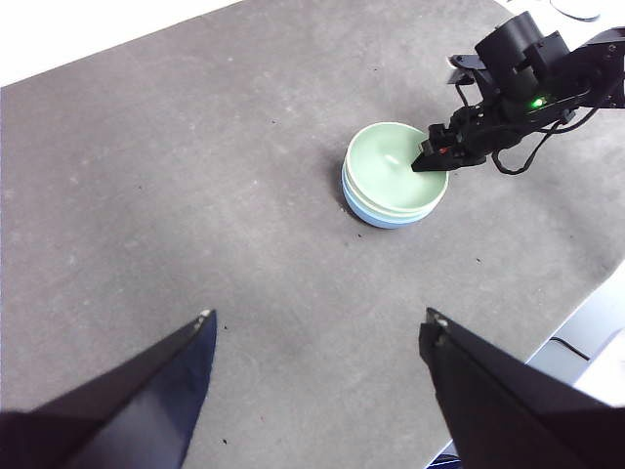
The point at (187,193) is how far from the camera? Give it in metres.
0.630 m
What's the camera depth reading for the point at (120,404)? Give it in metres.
0.080 m
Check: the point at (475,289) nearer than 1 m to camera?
yes
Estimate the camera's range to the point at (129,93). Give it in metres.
0.719 m
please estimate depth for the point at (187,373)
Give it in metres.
0.106 m
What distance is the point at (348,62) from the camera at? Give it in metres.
0.822 m
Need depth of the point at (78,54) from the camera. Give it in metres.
0.736 m
